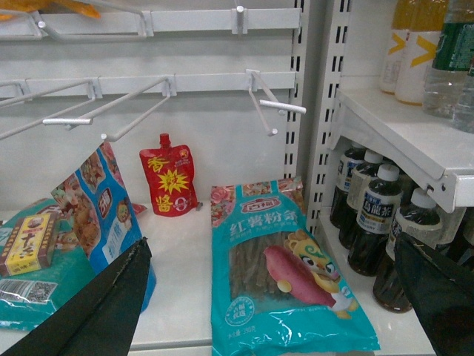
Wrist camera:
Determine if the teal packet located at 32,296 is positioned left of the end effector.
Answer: Yes
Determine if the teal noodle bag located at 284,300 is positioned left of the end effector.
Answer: No
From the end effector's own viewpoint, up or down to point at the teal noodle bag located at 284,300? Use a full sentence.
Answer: Per the wrist feed, pointing the jaws at the teal noodle bag located at 284,300 needs a move down.
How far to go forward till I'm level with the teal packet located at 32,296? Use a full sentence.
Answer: In the pointing direction, the distance still to close between the jaws and the teal packet located at 32,296 is 18.4 centimeters.
